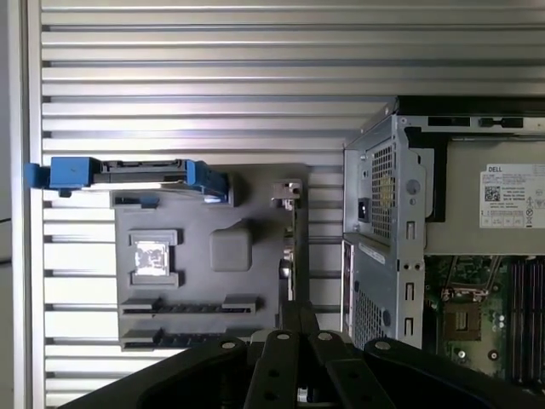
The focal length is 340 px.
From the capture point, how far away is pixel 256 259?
14.66 inches

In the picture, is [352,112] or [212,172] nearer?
[212,172]

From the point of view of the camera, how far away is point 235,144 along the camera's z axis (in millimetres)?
378

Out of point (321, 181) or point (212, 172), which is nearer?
point (212, 172)

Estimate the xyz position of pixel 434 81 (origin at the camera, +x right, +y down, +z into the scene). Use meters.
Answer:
(0.180, -0.141, 0.371)

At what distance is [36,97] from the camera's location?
0.378 metres

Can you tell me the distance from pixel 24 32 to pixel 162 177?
0.316 meters

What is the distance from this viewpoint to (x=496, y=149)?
22.1 cm

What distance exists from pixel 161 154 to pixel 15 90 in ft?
0.592

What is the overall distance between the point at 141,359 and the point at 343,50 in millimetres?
418

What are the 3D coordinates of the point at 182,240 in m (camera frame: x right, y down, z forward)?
(-0.100, 0.036, 0.373)

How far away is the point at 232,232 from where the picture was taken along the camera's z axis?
0.237 m

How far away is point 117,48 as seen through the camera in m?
0.377

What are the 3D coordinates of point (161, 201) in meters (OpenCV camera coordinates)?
(-0.123, -0.007, 0.371)

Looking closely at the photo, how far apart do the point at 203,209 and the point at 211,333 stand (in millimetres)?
139

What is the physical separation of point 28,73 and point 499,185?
0.484 meters

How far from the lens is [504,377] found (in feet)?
1.208

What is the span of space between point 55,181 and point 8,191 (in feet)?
0.782

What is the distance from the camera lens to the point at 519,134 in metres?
0.213

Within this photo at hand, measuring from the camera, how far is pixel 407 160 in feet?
0.677

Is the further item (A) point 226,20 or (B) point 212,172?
(A) point 226,20
